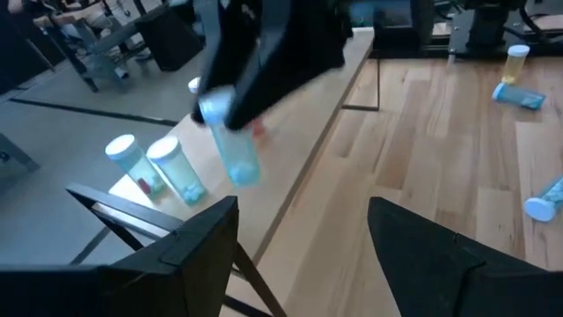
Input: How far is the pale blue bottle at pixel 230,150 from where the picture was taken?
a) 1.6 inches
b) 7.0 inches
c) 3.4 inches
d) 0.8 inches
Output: b
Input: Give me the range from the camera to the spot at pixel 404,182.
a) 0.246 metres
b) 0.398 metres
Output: b
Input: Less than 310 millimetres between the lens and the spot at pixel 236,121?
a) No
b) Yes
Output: b
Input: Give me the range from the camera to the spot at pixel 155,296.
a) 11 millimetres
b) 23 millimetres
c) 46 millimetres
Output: c
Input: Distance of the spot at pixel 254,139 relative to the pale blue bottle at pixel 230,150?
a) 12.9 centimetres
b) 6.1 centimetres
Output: a
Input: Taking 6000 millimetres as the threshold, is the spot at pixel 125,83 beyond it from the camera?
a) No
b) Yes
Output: a
